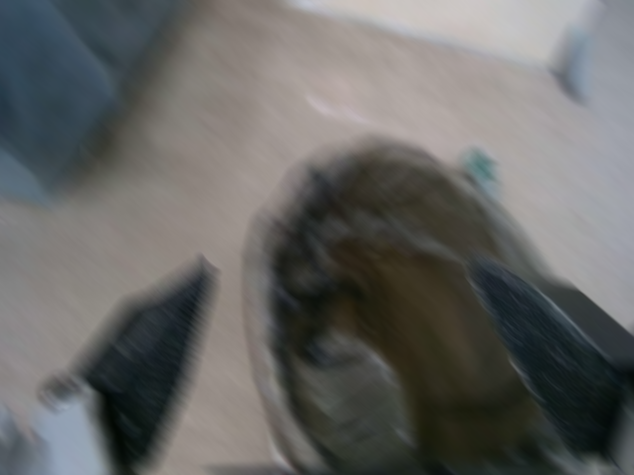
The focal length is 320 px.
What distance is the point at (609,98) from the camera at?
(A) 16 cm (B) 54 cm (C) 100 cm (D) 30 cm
(C)
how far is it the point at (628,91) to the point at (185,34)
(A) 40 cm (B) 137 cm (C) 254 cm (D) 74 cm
(B)
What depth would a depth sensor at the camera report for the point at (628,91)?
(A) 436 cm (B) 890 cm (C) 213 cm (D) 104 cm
(D)
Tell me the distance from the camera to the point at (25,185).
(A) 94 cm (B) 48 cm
(B)
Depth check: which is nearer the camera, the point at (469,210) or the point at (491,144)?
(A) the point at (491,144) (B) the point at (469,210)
(B)
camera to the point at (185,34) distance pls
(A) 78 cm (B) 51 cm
(A)
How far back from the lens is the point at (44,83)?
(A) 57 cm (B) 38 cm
(B)
